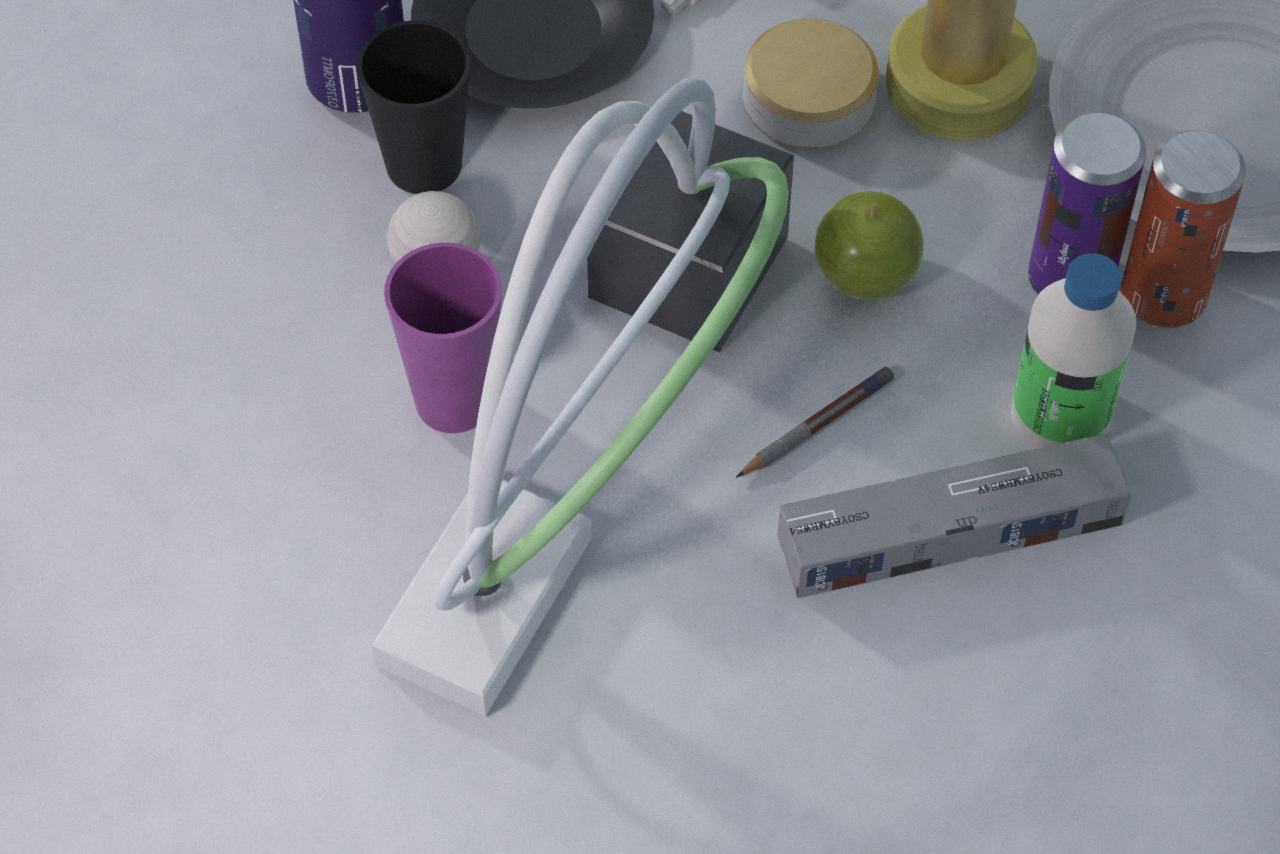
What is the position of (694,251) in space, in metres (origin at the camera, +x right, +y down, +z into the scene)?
(0.030, -0.097, 1.541)

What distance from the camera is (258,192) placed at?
1747 mm

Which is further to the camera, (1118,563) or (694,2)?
(694,2)

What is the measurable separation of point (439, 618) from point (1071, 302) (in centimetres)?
39.4

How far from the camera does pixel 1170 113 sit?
1.778 m

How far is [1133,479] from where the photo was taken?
163.5cm

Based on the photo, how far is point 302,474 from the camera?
163.6 cm

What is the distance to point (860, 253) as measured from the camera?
1.657m

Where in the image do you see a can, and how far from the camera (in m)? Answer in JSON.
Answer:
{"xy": [1182, 227], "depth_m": 1.603}

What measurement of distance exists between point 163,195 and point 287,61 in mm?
130

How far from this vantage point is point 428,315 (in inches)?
64.02

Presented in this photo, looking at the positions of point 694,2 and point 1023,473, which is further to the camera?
point 694,2

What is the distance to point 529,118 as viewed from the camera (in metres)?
1.780

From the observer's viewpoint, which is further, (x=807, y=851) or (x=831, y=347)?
(x=831, y=347)

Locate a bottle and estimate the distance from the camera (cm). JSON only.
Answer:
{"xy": [1074, 355], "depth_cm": 155.9}

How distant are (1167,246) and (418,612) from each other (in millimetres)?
485

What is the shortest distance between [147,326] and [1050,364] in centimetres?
54.7

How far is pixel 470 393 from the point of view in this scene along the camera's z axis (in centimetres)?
161.4

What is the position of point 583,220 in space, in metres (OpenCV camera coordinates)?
(-0.028, -0.104, 1.394)
